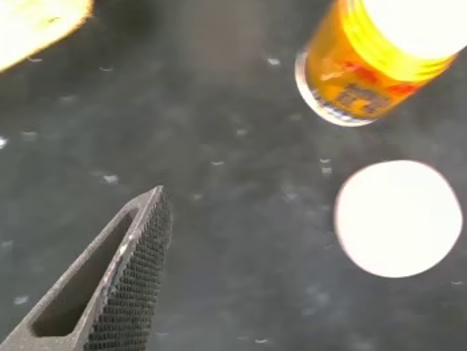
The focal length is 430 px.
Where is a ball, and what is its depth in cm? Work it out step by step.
Location: (399, 219)
Opposite edges: (334, 219), (462, 219)
Apparent size = 462 - 334 = 128 px
Actual size: about 7.4 cm
Depth = focal length * actual size / apparent size = 430 * 7.4 / 128 = 24.9 cm
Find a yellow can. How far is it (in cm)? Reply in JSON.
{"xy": [388, 40], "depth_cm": 19.0}
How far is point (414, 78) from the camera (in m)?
0.211
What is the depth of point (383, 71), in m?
0.208
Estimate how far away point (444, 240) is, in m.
0.245
